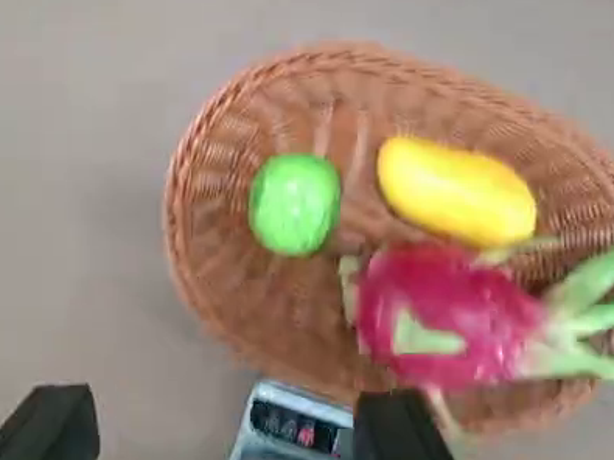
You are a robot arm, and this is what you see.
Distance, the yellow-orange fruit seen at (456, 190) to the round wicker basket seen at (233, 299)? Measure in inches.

Straight line: 7.2 inches.

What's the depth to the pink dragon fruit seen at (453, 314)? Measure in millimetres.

Around 375 millimetres.

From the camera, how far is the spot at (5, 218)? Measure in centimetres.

It's roughly 49.3 centimetres from the lens.

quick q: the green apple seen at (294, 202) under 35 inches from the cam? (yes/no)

yes

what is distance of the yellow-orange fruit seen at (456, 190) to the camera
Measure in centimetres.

41.9 centimetres from the camera.

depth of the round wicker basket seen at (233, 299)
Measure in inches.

The depth is 18.2 inches.

